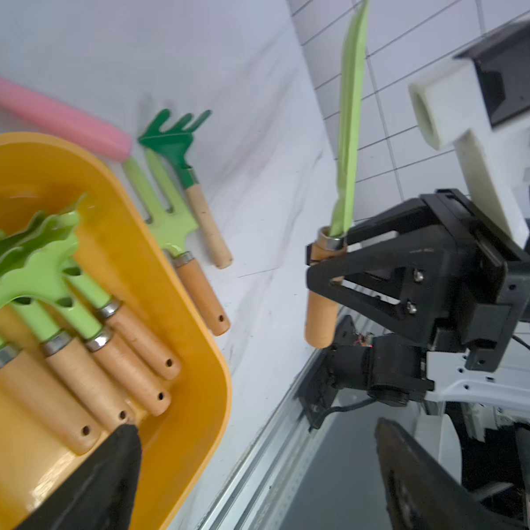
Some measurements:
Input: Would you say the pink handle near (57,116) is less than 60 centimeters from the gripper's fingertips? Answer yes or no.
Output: Yes.
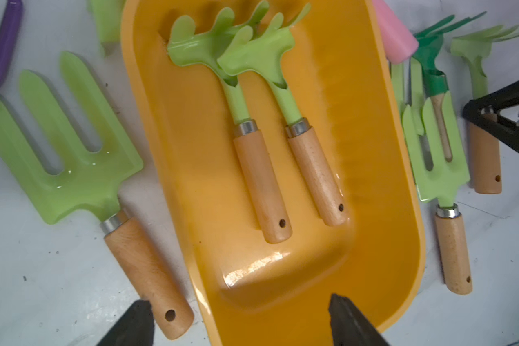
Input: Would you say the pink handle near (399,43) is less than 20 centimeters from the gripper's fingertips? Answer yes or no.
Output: No.
